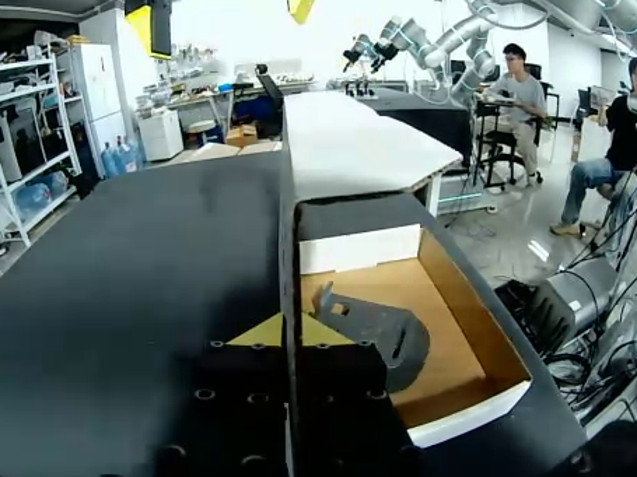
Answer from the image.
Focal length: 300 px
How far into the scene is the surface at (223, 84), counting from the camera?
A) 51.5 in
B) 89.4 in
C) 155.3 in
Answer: C
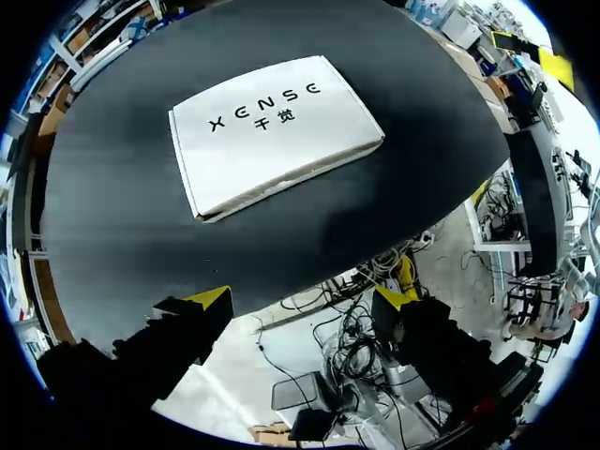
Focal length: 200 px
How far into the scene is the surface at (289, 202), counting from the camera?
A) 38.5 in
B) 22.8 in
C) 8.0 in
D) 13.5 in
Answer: C
